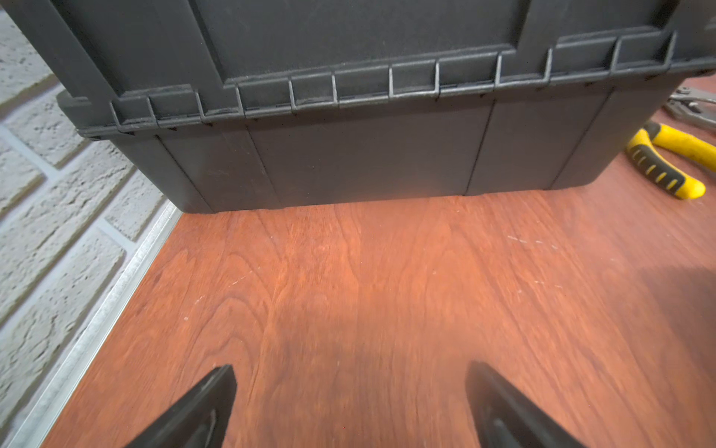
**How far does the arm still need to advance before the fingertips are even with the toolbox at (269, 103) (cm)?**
About 11.1 centimeters along the axis.

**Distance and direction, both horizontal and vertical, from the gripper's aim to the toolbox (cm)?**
Approximately 5.1 centimeters left and 8.4 centimeters up.

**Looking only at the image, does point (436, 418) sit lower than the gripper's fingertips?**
Yes.

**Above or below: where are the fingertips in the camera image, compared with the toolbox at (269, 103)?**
The fingertips appear below the toolbox at (269, 103) in the camera image.

